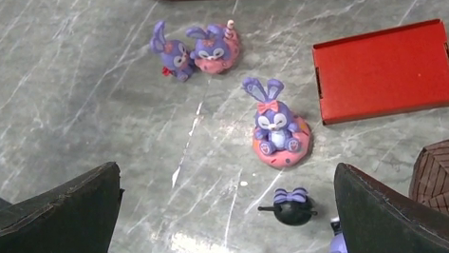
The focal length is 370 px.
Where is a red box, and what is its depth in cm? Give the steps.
Pixel: (396, 70)
Edges: (380, 31), (392, 113)
Size in the image = √((392 − 380)² + (113 − 31)²) = 83 px
Physical size ≈ 8.5 cm
Depth = focal length × physical size / size in the image = 370 × 8.5 / 83 = 37.9 cm
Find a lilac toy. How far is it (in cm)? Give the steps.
Pixel: (172, 51)
Edges: (160, 57), (184, 45)
Size in the image = √((184 − 160)² + (57 − 45)²) = 27 px
Physical size ≈ 3.1 cm
Depth = focal length × physical size / size in the image = 370 × 3.1 / 27 = 42.5 cm
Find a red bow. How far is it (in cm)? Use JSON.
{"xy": [271, 105], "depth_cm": 36.7}
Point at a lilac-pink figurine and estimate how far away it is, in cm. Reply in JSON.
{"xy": [282, 133], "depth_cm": 38.6}
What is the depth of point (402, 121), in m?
0.38
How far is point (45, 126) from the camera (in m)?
0.54
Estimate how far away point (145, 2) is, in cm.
52.9
